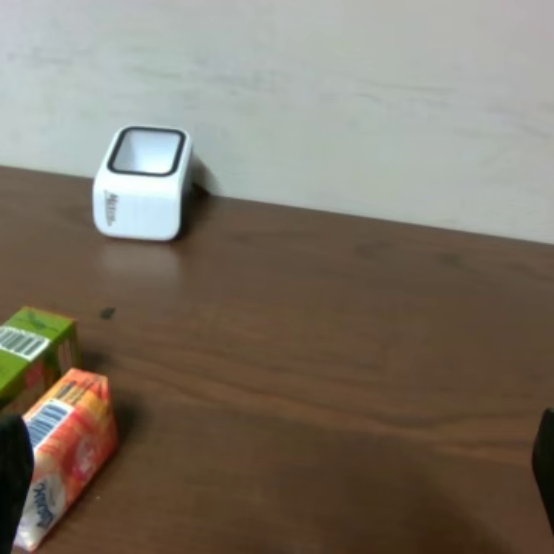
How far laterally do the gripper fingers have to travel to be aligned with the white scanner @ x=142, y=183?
left 13.2 centimeters
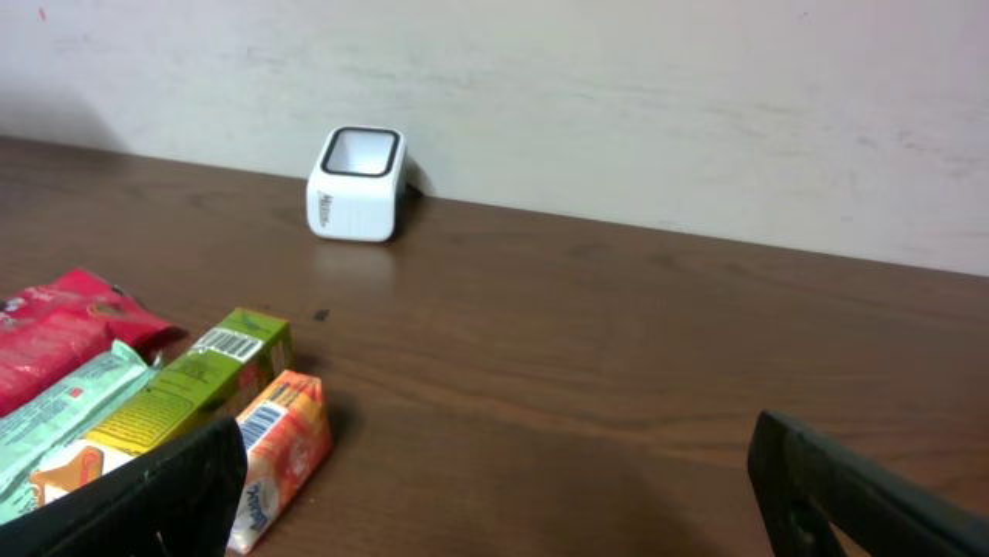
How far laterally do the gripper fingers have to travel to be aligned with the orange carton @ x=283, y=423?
left 10.0 centimeters
